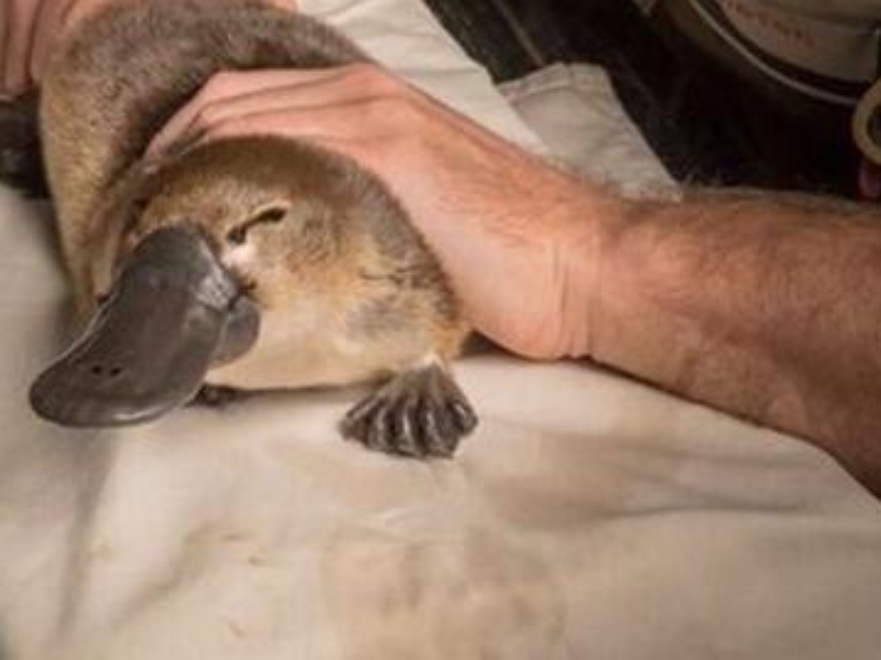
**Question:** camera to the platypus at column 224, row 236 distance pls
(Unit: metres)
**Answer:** I'd estimate 1.32 m.

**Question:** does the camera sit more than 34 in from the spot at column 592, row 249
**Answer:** Yes

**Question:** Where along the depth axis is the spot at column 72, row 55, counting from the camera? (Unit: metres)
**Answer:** Maybe 1.46 m.

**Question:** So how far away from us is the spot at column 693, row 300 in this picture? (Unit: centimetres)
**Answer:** The camera is 136 cm from the spot at column 693, row 300.

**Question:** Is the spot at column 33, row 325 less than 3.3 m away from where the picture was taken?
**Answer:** Yes

